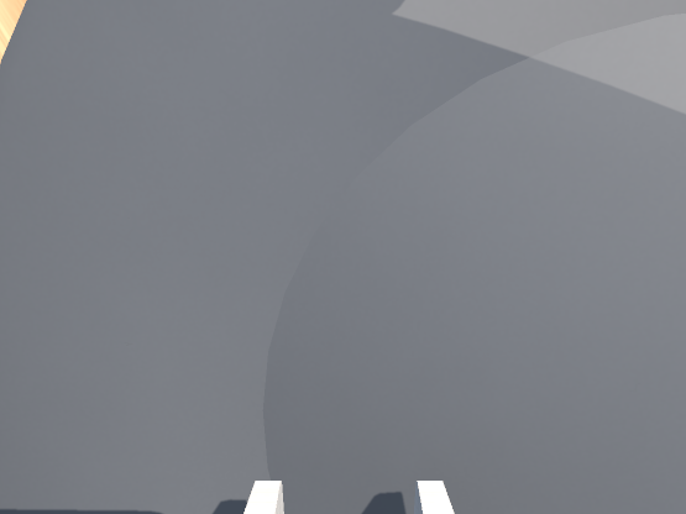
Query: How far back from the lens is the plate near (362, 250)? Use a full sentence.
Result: Measured from the camera, the plate near (362, 250) is 8.8 cm away.
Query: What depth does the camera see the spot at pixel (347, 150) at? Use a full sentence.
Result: The z-distance from the camera to the spot at pixel (347, 150) is 8.4 cm.
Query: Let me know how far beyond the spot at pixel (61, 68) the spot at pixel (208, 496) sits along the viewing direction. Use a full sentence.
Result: Relative to the camera, the spot at pixel (208, 496) is deeper than the spot at pixel (61, 68) by 2.4 cm.
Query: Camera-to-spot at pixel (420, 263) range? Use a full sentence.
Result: In this image, the depth of the spot at pixel (420, 263) is roughly 8.6 cm.
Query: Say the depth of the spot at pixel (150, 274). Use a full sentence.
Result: The scene depth at the spot at pixel (150, 274) is 9.3 cm.
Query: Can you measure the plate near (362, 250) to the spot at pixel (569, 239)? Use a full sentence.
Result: The distance separating the plate near (362, 250) and the spot at pixel (569, 239) is roughly 3.1 cm.
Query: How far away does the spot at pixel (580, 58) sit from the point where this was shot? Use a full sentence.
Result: In this image, the depth of the spot at pixel (580, 58) is roughly 7.3 cm.
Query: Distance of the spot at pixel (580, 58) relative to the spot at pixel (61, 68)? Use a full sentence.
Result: From the spot at pixel (61, 68) to the spot at pixel (580, 58) it is 7.4 cm.
